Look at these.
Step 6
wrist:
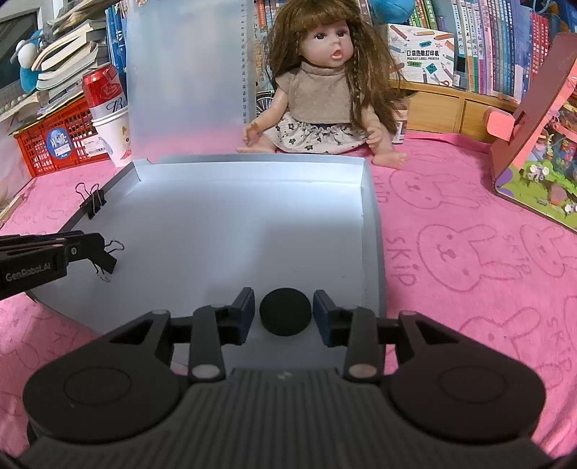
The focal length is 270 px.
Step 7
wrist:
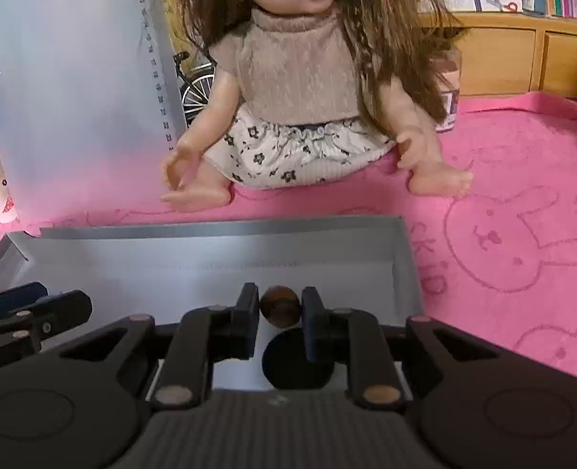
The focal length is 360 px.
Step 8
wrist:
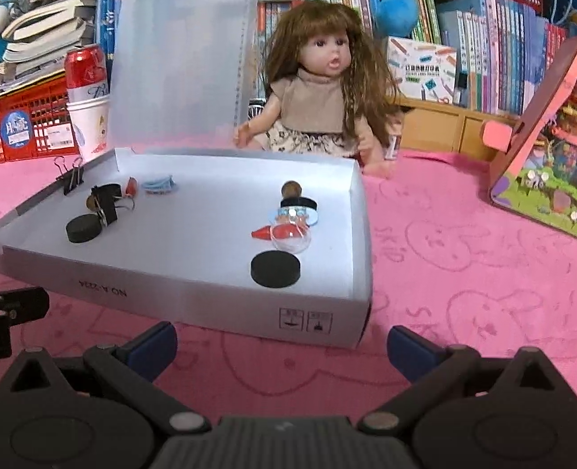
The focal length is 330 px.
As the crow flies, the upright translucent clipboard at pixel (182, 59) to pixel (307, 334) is 42.9cm.
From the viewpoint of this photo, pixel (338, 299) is 15.3cm away.
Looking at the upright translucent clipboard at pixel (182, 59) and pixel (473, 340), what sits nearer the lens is pixel (473, 340).
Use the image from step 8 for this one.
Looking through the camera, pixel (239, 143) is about 41.3cm away.
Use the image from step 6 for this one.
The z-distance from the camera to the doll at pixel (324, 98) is 31.6cm.
